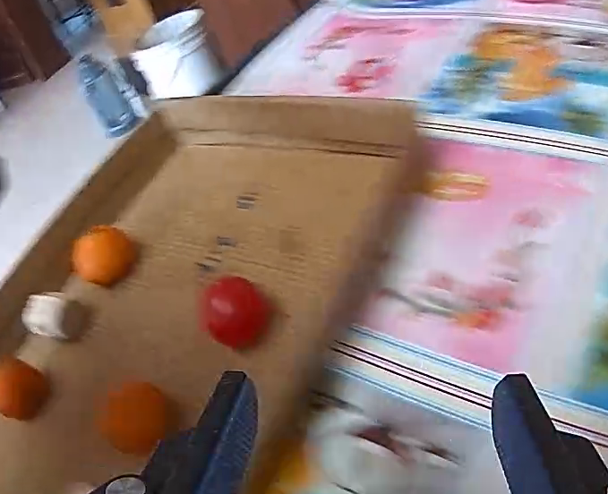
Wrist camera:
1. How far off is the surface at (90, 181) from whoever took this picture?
~34.7 cm
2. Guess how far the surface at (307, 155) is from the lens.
~33.0 cm
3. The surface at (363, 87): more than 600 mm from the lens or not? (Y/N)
N
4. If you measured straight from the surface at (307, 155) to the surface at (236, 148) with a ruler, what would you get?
~6.0 cm
